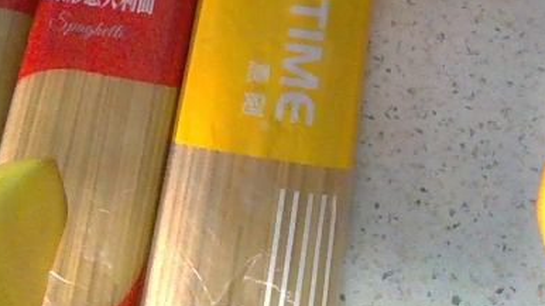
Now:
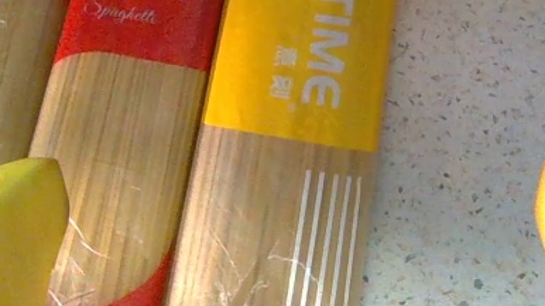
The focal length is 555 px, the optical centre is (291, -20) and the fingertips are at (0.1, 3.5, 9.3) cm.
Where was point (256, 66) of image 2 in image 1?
[228, 83]
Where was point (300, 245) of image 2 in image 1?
[275, 266]
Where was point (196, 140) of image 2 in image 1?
[167, 160]
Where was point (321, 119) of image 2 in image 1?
[295, 136]
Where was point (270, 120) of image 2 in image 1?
[242, 138]
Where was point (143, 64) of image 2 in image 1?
[111, 81]
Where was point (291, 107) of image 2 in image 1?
[264, 125]
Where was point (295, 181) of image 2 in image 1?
[269, 201]
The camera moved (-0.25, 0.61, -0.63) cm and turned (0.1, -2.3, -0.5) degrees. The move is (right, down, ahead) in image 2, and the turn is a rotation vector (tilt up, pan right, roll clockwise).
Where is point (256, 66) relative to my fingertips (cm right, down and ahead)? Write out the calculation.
Same point in image 1: (228, 83)
Lens distortion: small
Corrected for the turn = (228, 83) rotated by (-0.1, 2.3, 0.5) degrees = (250, 83)
Disparity in y = 83 - 66 = 17 px
Pixels from centre = 83 - (-20) = 103 px
Depth = (focal length · move down - pixels from centre · move ahead) / disparity = (555 · 0.61 - 103 · (-0.63)) / 17 = (338.55 - (-64.89)) / 17 = 403.44 / 17 = 23.7 cm
Right of the camera = (x - centre x) · depth / focal length = (256 - 291) · 23.7 / 555 = -1.5 cm
Down from the camera = (y - centre y) · depth / focal length = (66 - (-20)) · 23.7 / 555 = 3.7 cm
From the fingertips = (right, down, depth) - fingertips = (-1.5, 3.7, 23.7) - (0.1, 3.5, 9.3) = (-1.6, 0.2, 14.4) cm
Is that point where the fingertips would close? no
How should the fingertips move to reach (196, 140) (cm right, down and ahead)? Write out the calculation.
Same point in image 1: (167, 160)
Lens distortion: small
Corrected for the turn = (167, 160) rotated by (-0.1, 2.3, 0.5) degrees = (189, 159)
Disparity in y = 159 - 140 = 19 px
Pixels from centre = 159 - (-20) = 179 px
Depth = (focal length · move down - pixels from centre · move ahead) / disparity = (555 · 0.61 - 179 · (-0.63)) / 19 = (338.55 - (-112.77)) / 19 = 451.32 / 19 = 23.8 cm
Right of the camera = (x - centre x) · depth / focal length = (196 - 291) · 23.8 / 555 = -4.1 cm
Down from the camera = (y - centre y) · depth / focal length = (140 - (-20)) · 23.8 / 555 = 6.9 cm
From the fingertips = (right, down, depth) - fingertips = (-4.1, 6.9, 23.8) - (0.1, 3.5, 9.3) = (-4.2, 3.4, 14.5) cm
Is that point where the fingertips would close? no
